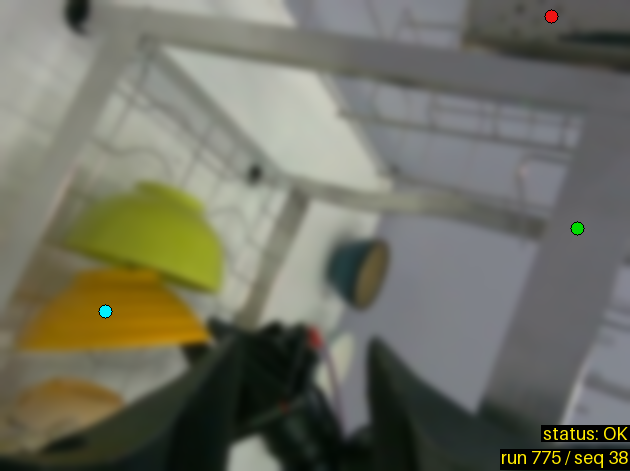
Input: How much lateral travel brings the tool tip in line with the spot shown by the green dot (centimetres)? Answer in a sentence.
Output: Measured sideways from the fingers, the position of the spot shown by the green dot is 11 cm right.
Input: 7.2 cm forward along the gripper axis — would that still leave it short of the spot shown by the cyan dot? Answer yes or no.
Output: Yes
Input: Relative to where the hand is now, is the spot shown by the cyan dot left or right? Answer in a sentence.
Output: From the hand's current position, the spot shown by the cyan dot is to the left.
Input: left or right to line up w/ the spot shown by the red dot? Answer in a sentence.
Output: Aligning the TCP with the spot shown by the red dot requires a shift to the right.
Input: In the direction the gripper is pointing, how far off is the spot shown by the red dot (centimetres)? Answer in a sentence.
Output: Projected onto the approach axis, the distance from the fingertips to the spot shown by the red dot comes to 16 cm.
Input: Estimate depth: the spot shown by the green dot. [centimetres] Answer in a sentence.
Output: The distance from the camera to the spot shown by the green dot is 20 cm.
